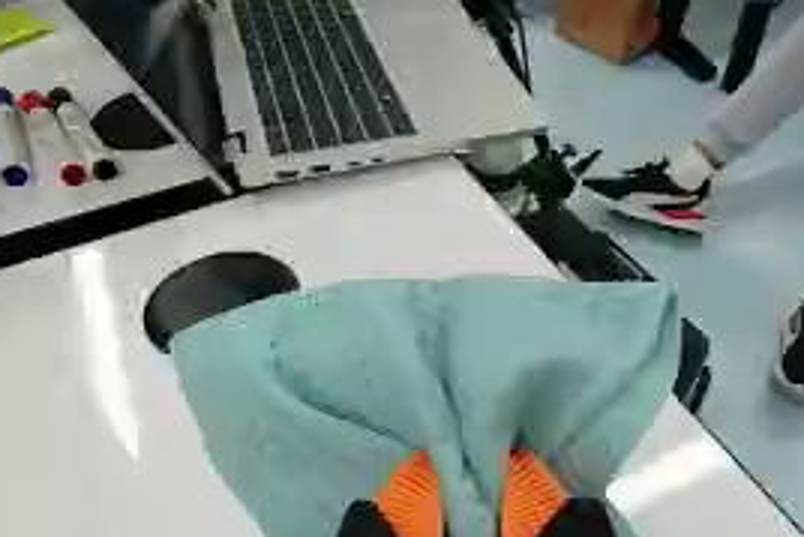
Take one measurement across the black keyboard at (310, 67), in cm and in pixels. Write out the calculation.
True size: about 9.9 cm
Endpoints: (254, 81), (373, 52)
Size in the image = sqrt((373 - 254)^2 + (81 - 52)^2) = 122 px
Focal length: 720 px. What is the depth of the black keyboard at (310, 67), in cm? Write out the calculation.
Depth = focal length * true size / size in the image = 720 * 9.9 / 122 = 58.4 cm
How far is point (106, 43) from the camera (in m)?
0.392
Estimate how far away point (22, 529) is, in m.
0.323
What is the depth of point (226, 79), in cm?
55.2
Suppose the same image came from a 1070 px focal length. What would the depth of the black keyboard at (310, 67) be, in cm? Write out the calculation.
Depth = focal length * true size / size in the image = 1070 * 9.9 / 122 = 86.8 cm
